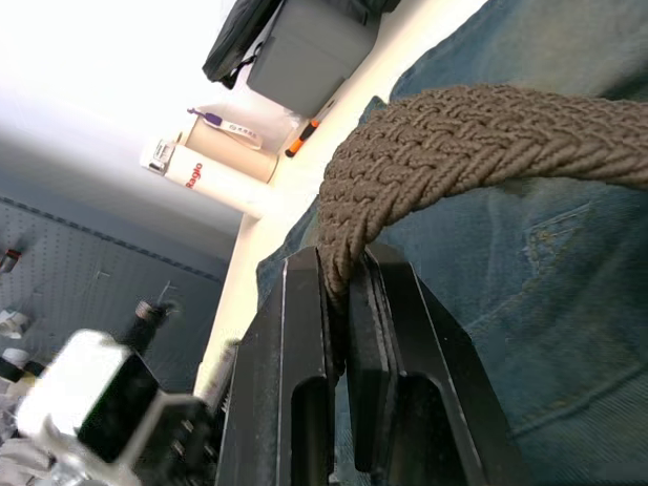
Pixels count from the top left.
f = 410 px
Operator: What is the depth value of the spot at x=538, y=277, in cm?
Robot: 18.0 centimeters.
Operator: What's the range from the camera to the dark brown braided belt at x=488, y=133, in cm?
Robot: 6.8 centimeters.
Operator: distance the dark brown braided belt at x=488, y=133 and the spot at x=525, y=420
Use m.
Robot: 0.142 meters.
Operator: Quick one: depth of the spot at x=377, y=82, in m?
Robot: 0.520 meters.
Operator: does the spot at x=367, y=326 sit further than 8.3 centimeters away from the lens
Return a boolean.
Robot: False
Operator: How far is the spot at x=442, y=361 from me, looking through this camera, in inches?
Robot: 2.4 inches.
